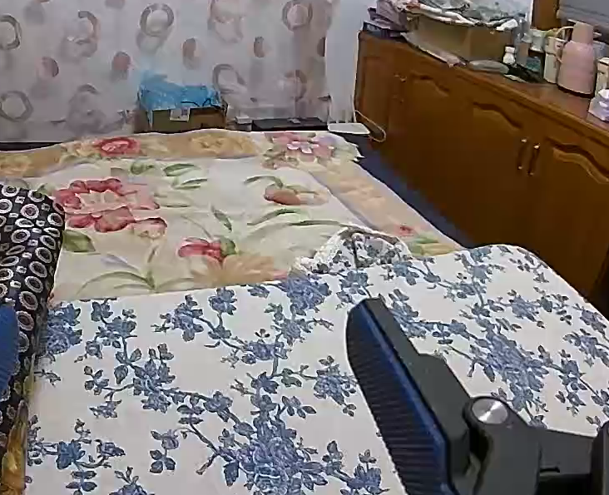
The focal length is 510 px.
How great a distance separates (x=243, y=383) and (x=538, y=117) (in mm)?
1401

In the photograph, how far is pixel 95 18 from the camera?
1.76 m

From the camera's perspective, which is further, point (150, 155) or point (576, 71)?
point (576, 71)

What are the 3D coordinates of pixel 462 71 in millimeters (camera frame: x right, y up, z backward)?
(588, 594, -1697)

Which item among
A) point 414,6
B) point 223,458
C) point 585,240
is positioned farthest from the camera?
point 414,6

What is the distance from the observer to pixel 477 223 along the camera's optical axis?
70.11 inches

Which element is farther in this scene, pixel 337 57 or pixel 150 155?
pixel 337 57

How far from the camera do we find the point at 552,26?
5.726 ft

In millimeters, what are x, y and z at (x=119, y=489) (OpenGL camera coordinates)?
(-103, -152, -276)

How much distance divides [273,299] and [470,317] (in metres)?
0.18

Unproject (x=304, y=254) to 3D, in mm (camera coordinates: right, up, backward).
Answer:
(-1, -14, -995)

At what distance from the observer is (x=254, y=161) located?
1402 mm

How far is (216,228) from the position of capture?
1.06 metres

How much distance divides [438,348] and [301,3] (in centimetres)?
197.7

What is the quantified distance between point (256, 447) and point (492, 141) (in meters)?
1.54

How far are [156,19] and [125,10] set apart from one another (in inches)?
5.37

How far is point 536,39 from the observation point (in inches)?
67.13

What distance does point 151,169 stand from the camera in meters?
1.28

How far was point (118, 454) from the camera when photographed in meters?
0.30

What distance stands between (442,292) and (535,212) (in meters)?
1.19

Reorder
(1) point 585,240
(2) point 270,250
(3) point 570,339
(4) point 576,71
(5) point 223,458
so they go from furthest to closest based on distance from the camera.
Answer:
(4) point 576,71
(1) point 585,240
(2) point 270,250
(3) point 570,339
(5) point 223,458

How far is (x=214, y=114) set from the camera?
75.71 inches

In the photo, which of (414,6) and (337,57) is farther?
(337,57)
